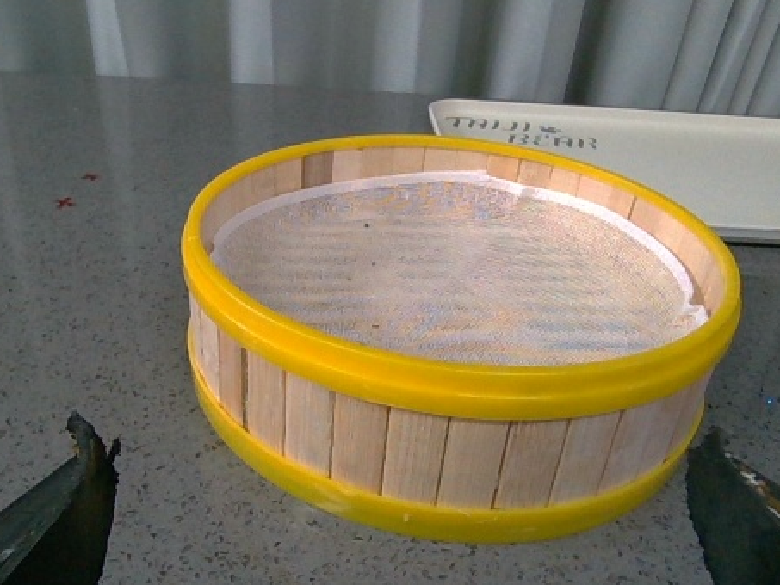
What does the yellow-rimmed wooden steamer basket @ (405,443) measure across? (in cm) 17.4 cm or so.
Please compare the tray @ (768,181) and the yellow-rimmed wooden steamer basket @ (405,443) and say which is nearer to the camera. the yellow-rimmed wooden steamer basket
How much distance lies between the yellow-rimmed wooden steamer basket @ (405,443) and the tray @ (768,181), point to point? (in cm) Best guess: 49.8 cm.
